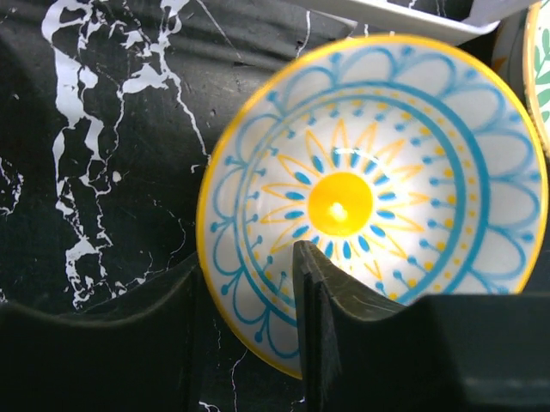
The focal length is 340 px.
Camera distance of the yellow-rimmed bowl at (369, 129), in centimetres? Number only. 13.8
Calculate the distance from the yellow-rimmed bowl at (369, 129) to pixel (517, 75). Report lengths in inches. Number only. 2.1
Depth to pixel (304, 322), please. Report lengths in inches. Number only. 4.2
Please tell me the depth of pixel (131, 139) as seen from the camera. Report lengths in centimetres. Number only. 15.1
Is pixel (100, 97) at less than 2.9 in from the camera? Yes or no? No.
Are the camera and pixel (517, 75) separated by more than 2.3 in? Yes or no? Yes.
